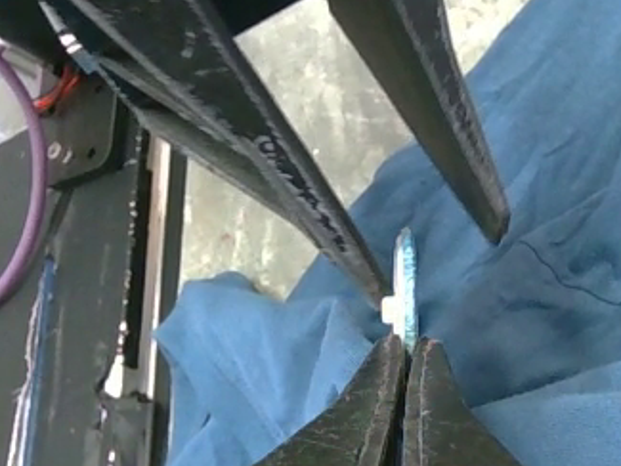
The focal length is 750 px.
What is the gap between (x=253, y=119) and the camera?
5.47 inches

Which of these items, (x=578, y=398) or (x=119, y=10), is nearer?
(x=119, y=10)

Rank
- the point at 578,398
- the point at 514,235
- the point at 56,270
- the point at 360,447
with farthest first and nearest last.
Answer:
the point at 56,270, the point at 514,235, the point at 578,398, the point at 360,447

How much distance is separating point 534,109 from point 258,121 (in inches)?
6.37

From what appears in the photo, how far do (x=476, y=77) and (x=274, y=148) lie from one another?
0.569ft

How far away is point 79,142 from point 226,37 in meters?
0.320

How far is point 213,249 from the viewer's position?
0.362 metres

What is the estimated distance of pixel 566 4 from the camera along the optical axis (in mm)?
276

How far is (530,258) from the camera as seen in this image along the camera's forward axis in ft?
0.777

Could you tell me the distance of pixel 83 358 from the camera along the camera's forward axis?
39.2 centimetres

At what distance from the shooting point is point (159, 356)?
0.369 meters

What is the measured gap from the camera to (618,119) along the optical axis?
248mm

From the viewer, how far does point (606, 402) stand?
177 mm

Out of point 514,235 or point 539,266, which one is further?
point 514,235

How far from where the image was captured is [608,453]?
17.4 centimetres

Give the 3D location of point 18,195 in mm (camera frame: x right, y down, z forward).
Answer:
(-167, -21, 467)

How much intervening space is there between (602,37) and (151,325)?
24.3cm

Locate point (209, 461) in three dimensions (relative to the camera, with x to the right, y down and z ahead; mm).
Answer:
(-38, 87, 291)

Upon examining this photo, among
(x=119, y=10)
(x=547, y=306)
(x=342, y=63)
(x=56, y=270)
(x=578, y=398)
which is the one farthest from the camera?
(x=56, y=270)

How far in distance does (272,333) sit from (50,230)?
225 millimetres

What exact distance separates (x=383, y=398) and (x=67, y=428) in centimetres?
31.1

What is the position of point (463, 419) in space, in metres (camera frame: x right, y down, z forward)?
(0.020, 0.025, 0.098)

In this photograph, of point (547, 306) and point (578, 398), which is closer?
point (578, 398)
